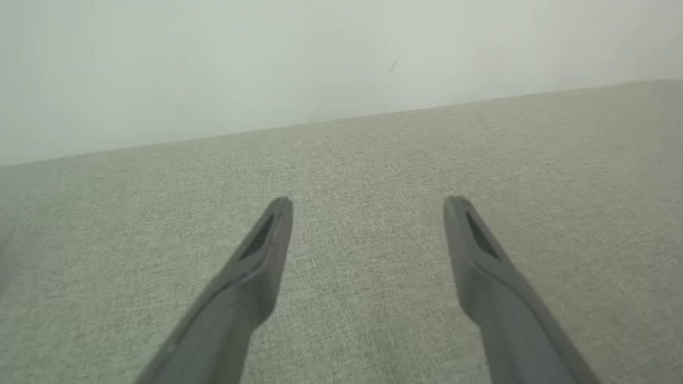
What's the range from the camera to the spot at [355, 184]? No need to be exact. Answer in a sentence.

From where the picture was taken, the spot at [355, 184] is about 25 centimetres away.

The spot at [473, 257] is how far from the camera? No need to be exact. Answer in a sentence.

The spot at [473, 257] appears at a camera distance of 8 centimetres.

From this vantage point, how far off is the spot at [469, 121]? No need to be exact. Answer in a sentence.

The depth at the spot at [469, 121] is 35 centimetres.

